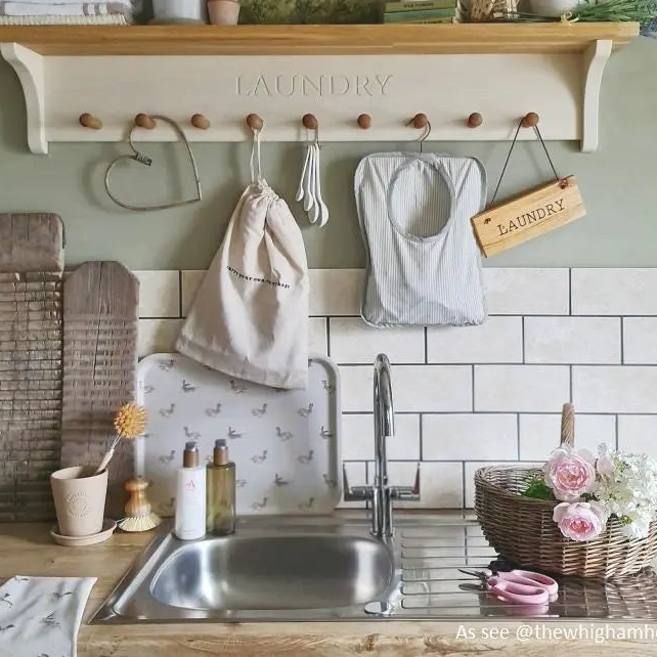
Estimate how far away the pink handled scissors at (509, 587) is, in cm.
128.8
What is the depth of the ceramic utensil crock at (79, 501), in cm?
151.1
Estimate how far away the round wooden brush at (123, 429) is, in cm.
160.0
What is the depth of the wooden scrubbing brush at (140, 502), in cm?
159.3
